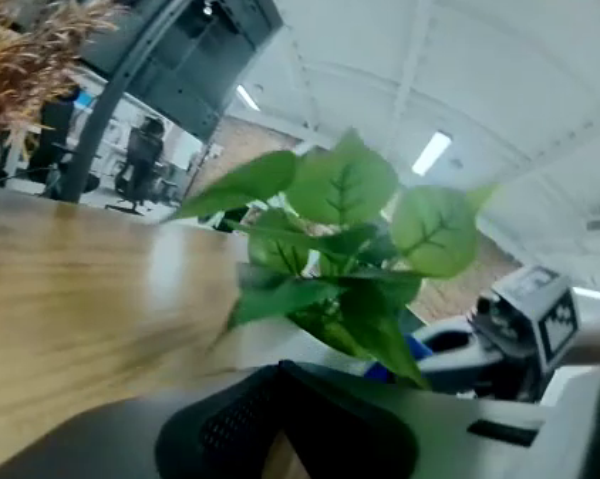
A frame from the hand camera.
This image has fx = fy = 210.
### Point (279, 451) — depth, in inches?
Roughly 4.1 inches from the viewpoint.

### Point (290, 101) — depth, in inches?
Roughly 131.4 inches from the viewpoint.

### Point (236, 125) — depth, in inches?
Roughly 159.4 inches from the viewpoint.

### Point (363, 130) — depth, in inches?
Roughly 131.9 inches from the viewpoint.

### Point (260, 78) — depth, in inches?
Roughly 117.7 inches from the viewpoint.

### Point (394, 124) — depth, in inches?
Roughly 106.6 inches from the viewpoint.

